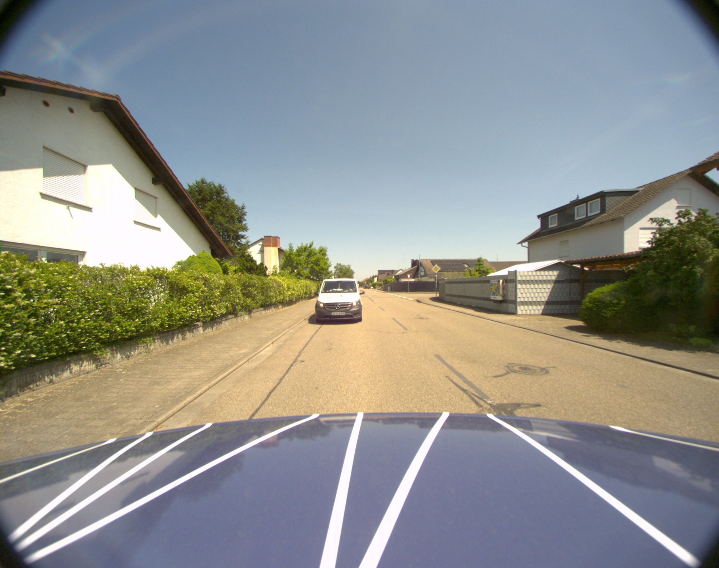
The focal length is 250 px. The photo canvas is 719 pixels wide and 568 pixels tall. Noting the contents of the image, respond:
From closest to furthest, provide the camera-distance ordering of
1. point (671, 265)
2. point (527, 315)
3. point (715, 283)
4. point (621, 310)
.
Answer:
point (715, 283) → point (671, 265) → point (621, 310) → point (527, 315)

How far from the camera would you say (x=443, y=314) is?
13760 millimetres

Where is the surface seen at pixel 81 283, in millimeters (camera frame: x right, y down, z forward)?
(-4814, -52, 4359)

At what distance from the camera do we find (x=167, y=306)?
6405 millimetres

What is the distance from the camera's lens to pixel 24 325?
3276 mm

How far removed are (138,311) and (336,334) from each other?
5184mm

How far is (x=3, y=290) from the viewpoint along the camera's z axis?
10.4ft

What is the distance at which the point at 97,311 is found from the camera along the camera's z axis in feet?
14.1

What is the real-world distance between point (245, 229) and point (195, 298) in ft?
89.9

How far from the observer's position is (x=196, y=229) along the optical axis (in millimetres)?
13526

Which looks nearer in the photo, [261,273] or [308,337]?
[308,337]

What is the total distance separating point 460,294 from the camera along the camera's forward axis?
59.5 feet

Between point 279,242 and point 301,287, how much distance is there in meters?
22.2

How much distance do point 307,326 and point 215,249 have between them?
849 centimetres

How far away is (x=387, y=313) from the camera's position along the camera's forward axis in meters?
14.1

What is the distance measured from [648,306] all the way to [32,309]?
12.5 m

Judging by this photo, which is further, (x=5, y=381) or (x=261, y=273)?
(x=261, y=273)

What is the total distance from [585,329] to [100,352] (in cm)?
1213

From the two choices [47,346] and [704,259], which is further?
[704,259]

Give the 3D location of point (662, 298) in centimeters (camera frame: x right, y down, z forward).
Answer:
(789, 30, 661)

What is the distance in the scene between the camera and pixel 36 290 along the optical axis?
139 inches

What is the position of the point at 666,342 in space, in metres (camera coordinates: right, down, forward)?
(7.66, 1.39, 6.32)

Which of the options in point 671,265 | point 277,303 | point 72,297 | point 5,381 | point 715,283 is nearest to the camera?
point 5,381
